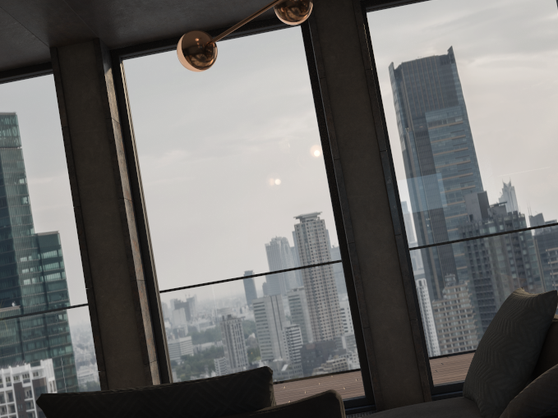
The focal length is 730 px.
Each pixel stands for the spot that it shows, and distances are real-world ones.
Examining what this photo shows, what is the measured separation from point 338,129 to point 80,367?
2.63 meters

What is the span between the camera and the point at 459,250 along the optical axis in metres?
5.32

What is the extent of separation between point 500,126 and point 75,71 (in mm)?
3161

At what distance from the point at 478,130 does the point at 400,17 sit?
1.03 m

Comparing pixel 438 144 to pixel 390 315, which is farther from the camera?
pixel 438 144

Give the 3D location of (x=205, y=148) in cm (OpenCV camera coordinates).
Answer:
(-56, -46, 556)

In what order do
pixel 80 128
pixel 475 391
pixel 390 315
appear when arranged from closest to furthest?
pixel 475 391 → pixel 390 315 → pixel 80 128

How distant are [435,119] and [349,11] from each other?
100 centimetres

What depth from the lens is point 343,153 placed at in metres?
5.19

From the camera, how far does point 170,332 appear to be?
5.42 m

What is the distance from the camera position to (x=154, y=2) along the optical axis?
4.98 metres

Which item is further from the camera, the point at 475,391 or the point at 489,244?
the point at 489,244

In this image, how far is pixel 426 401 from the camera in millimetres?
4928

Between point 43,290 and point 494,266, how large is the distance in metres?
3.39

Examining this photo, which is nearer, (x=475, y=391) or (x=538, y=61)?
(x=475, y=391)

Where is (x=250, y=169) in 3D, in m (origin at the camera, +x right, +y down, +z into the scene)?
(-0.22, -0.30, 5.51)

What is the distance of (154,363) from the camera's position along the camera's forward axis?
5.25 meters

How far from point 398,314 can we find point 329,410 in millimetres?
3650

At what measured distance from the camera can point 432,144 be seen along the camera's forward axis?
5420 millimetres

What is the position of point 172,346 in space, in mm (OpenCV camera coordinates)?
(-798, 1033, 5411)

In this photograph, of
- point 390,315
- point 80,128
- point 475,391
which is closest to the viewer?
point 475,391

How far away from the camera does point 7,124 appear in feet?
18.7

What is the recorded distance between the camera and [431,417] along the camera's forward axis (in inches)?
103
